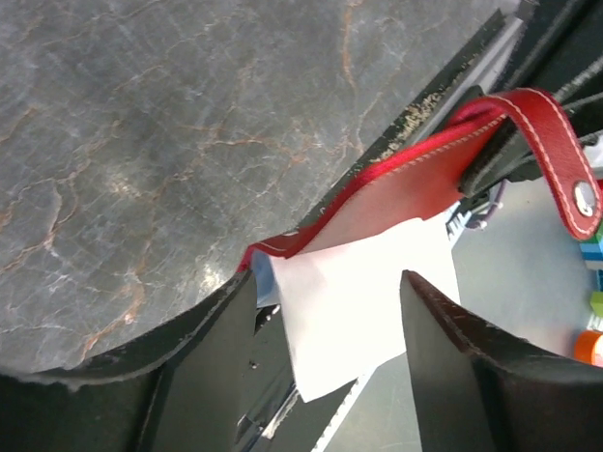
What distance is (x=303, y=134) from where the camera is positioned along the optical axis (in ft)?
1.188

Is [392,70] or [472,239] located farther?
[472,239]

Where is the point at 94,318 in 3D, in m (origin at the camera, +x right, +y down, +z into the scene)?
(-0.128, 0.057, 0.269)

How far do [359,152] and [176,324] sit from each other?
0.327 m

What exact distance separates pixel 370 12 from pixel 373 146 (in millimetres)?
134

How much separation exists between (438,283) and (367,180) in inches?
4.47

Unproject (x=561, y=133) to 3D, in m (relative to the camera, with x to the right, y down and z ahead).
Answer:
(0.069, -0.024, 0.105)

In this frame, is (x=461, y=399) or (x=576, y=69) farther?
(x=576, y=69)

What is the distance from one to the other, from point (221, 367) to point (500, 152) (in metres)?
0.110

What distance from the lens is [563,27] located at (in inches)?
4.92

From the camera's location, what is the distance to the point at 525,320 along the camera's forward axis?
57.1 centimetres

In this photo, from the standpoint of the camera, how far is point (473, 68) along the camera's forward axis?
0.515m

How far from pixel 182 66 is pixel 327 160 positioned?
141mm

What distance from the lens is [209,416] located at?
0.295 feet

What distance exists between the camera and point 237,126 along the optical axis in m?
0.326

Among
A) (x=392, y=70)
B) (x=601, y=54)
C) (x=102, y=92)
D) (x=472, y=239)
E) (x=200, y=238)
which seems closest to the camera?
(x=601, y=54)

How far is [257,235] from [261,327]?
0.073 meters

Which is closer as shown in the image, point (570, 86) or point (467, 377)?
point (467, 377)

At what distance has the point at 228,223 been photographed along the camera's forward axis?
320 millimetres

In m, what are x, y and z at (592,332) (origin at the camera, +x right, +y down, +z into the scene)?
(0.486, 0.178, 0.656)

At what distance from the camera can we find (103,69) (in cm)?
27.5

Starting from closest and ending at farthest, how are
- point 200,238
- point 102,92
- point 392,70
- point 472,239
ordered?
point 102,92 → point 200,238 → point 392,70 → point 472,239

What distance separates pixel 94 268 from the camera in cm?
26.9
